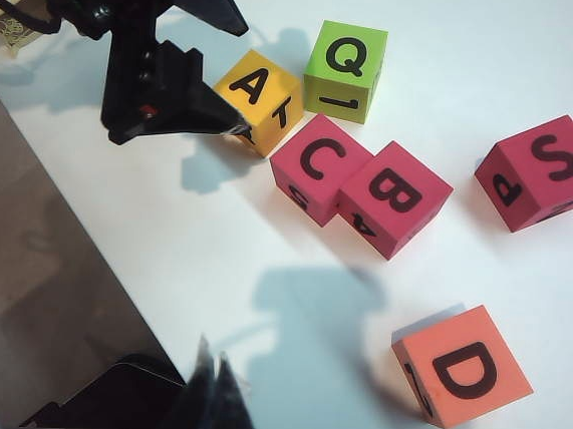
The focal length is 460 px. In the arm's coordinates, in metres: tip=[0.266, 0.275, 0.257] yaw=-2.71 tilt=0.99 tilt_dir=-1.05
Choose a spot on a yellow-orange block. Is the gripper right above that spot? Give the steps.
Yellow-orange block: at (262, 89)
Going straight down, the gripper lands at: (291, 394)
Error right in the picture ≈ -0.016 m
Error up in the picture ≈ 0.207 m
Picture right, in the arm's axes = (cos(yaw), sin(yaw)) = (cos(-2.71), sin(-2.71)) = (-0.908, -0.418)
Picture up, in the arm's axes = (-sin(yaw), cos(yaw)) = (0.418, -0.908)
Move = error right * picture right + error up * picture up = -0.016 * (-0.908, -0.418) + 0.207 * (0.418, -0.908) = (0.101, -0.181) m
Goal = tip + move = (0.266, 0.275) + (0.101, -0.181) = (0.367, 0.094) m
Length of the move = sqrt(0.101^2 + (-0.181)^2) = 0.207 m
Lined up (within 0.02 m)? 0.207 >= 0.02, so no
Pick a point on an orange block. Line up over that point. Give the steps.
Orange block: at (458, 363)
Going straight down, the gripper lands at: (291, 394)
Error right in the picture ≈ 0.095 m
Error up in the picture ≈ 0.018 m
Picture right, in the arm's axes = (cos(yaw), sin(yaw)) = (cos(-2.71), sin(-2.71)) = (-0.908, -0.418)
Picture up, in the arm's axes = (-sin(yaw), cos(yaw)) = (0.418, -0.908)
Move = error right * picture right + error up * picture up = 0.095 * (-0.908, -0.418) + 0.018 * (0.418, -0.908) = (-0.079, -0.056) m
Goal = tip + move = (0.266, 0.275) + (-0.079, -0.056) = (0.187, 0.219) m
Length of the move = sqrt((-0.079)^2 + (-0.056)^2) = 0.097 m
Lined up already (within 0.02 m)? 0.097 >= 0.02, so no
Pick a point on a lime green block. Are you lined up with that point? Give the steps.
Lime green block: at (346, 59)
Going straight down, the gripper lands at: (291, 394)
Error right in the picture ≈ 0.045 m
Error up in the picture ≈ 0.228 m
Picture right, in the arm's axes = (cos(yaw), sin(yaw)) = (cos(-2.71), sin(-2.71)) = (-0.908, -0.418)
Picture up, in the arm's axes = (-sin(yaw), cos(yaw)) = (0.418, -0.908)
Move = error right * picture right + error up * picture up = 0.045 * (-0.908, -0.418) + 0.228 * (0.418, -0.908) = (0.054, -0.226) m
Goal = tip + move = (0.266, 0.275) + (0.054, -0.226) = (0.320, 0.049) m
Length of the move = sqrt(0.054^2 + (-0.226)^2) = 0.232 m
Lined up (within 0.02 m)? 0.232 >= 0.02, so no
